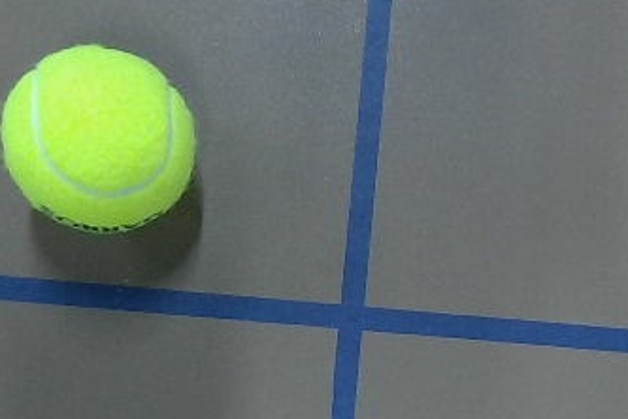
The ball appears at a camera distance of 29.9 centimetres.
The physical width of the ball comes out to 6.5 centimetres.
